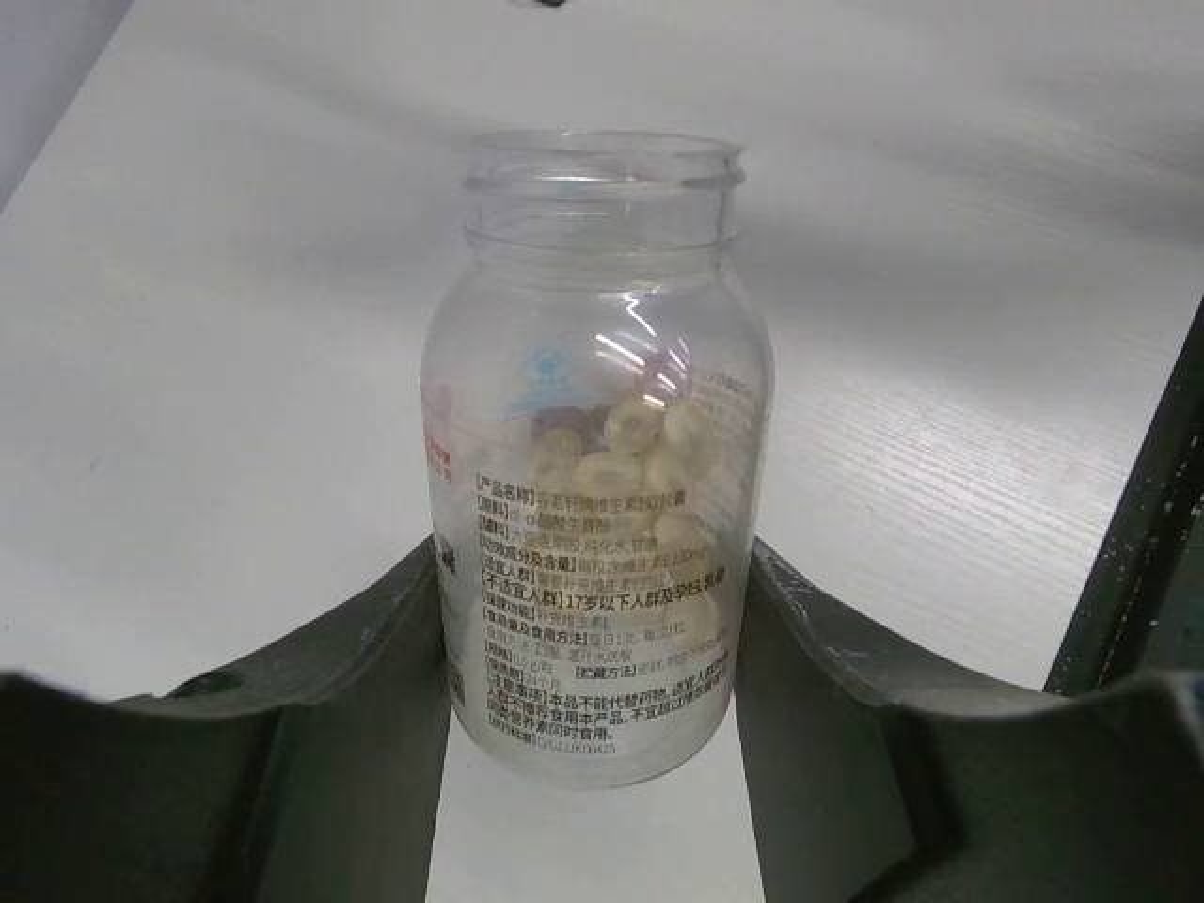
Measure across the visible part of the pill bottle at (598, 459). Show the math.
Actual size ≈ 5.0 cm
Endpoints: (426, 453), (761, 466)
Size in the image = √((761 - 426)² + (466 - 453)²) = 335 px
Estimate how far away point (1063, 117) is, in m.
0.387
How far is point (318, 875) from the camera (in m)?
0.075
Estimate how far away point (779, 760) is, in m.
0.097
